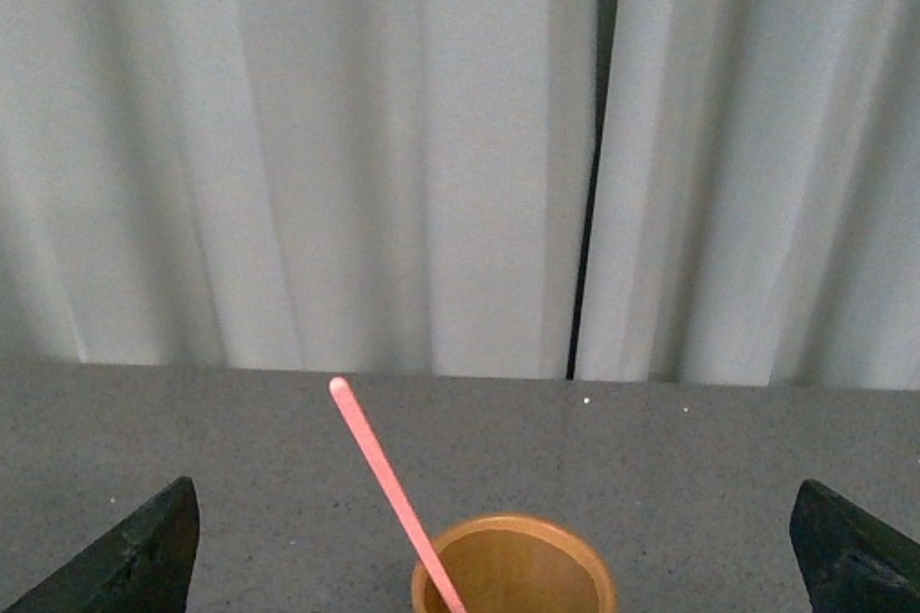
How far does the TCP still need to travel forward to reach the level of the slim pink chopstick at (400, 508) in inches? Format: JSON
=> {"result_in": 5.1}
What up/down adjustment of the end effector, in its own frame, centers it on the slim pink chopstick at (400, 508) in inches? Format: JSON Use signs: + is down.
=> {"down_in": 4.9}
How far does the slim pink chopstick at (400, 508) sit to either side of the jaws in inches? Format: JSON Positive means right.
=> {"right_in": -0.7}
